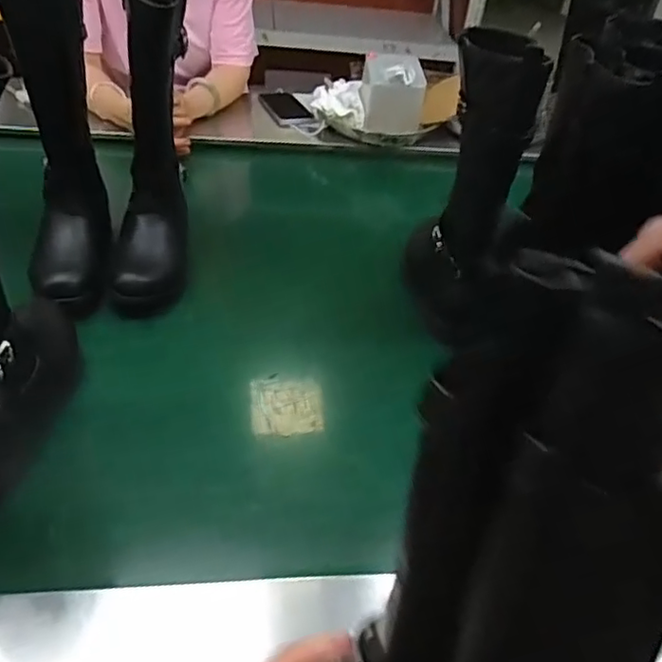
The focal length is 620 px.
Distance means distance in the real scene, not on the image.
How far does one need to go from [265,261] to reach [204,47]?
21.07 inches

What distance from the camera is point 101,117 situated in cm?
113.3

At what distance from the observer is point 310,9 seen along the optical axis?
242.5cm

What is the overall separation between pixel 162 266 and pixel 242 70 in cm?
66.0

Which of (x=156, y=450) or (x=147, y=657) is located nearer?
(x=156, y=450)

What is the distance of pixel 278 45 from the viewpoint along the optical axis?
2290mm

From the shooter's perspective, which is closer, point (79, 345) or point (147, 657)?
point (79, 345)

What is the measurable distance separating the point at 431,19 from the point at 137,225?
2.247 m

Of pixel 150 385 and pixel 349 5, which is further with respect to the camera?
pixel 349 5

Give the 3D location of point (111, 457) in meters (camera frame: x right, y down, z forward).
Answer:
(-0.207, 0.120, 0.581)

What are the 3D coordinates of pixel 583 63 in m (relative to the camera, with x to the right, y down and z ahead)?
(0.260, -0.275, 0.633)

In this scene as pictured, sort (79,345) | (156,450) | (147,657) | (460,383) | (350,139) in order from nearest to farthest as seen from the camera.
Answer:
(460,383) < (156,450) < (79,345) < (147,657) < (350,139)

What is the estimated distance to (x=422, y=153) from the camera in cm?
118.3

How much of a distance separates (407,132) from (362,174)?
0.162 metres

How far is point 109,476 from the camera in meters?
0.571

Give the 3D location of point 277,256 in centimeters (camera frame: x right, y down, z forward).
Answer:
(-8.7, -12.1, 100.3)

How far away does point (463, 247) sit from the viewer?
70.5 cm

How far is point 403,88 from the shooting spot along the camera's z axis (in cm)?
108.6

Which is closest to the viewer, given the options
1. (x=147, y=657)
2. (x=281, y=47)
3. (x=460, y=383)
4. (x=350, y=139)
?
(x=460, y=383)

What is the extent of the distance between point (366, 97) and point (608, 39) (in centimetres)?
54.1

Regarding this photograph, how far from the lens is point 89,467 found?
572 millimetres

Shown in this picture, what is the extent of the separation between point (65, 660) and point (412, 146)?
0.972 meters

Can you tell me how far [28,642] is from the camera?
70.6cm
